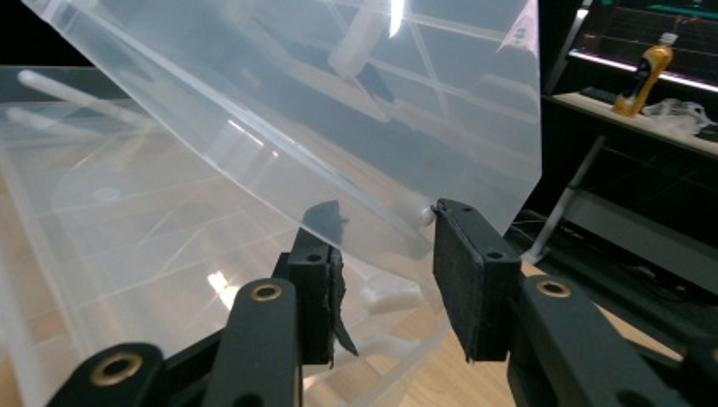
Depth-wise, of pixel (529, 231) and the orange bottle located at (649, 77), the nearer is the orange bottle located at (649, 77).
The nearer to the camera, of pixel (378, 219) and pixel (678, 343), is pixel (378, 219).
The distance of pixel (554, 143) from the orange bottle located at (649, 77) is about 0.73 meters.
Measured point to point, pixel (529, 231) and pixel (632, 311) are 0.54 meters apart.
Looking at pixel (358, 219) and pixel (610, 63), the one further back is pixel (610, 63).
